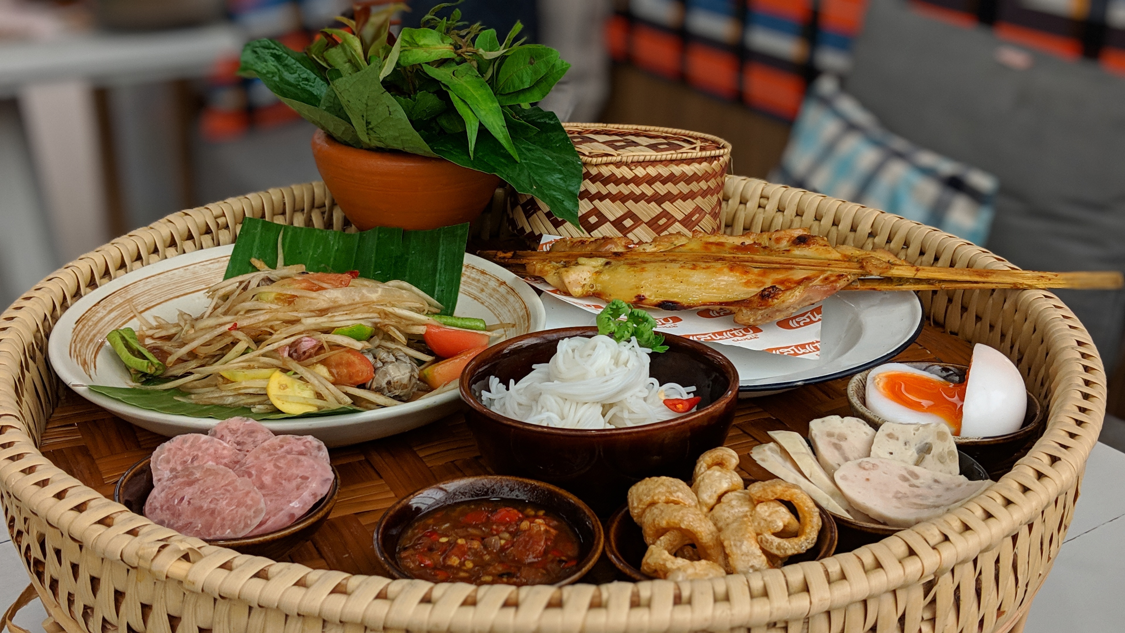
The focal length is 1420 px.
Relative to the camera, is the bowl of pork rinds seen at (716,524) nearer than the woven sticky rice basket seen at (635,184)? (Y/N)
Y

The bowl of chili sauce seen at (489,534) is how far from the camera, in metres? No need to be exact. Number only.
0.53

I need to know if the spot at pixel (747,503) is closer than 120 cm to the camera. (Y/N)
Y

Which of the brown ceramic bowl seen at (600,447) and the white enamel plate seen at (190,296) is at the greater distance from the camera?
white enamel plate

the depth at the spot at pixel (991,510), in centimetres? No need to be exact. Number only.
52

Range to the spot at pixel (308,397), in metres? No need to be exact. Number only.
0.62

